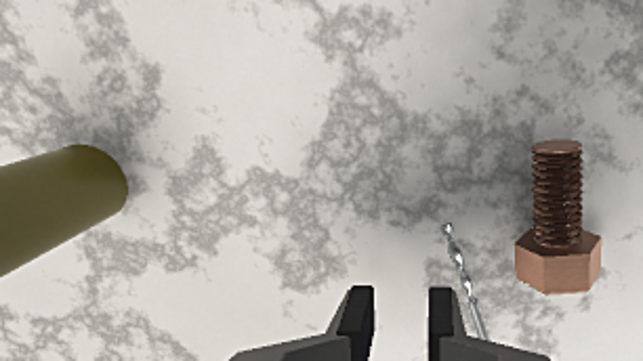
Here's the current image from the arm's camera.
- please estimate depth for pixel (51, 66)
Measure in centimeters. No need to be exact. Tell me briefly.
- From where the picture was taken, pixel (51, 66) is about 19 centimeters away.
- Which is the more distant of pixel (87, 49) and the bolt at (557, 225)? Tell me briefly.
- Of pixel (87, 49) and the bolt at (557, 225), the more distant from the viewpoint is pixel (87, 49).
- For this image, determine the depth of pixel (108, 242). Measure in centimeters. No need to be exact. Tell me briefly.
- Pixel (108, 242) is at a depth of 21 centimeters.
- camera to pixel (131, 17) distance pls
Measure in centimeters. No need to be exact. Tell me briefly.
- The depth of pixel (131, 17) is 18 centimeters.
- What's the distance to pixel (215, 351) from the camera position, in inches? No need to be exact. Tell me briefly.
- Looking through the camera, pixel (215, 351) is about 8 inches away.
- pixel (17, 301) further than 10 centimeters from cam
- yes
